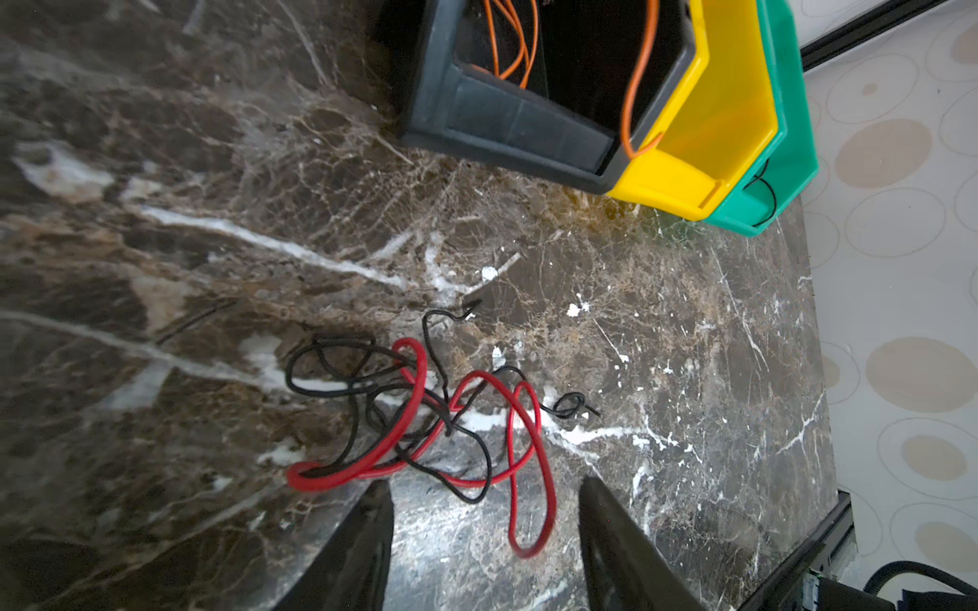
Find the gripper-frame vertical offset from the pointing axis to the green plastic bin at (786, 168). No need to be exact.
For the arm to point straight at the green plastic bin at (786, 168), its up/down shift in the tool frame is 5 cm up.

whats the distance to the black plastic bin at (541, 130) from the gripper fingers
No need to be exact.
13 cm.

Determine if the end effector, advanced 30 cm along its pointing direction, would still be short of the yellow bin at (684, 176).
no

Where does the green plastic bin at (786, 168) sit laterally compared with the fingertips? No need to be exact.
Approximately 27 cm to the right.

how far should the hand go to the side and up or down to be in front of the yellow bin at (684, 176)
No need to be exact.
Move the gripper 13 cm to the right and 6 cm up.

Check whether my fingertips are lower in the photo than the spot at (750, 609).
No.

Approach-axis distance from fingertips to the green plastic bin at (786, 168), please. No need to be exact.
The green plastic bin at (786, 168): 26 cm.

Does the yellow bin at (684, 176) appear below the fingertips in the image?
No.

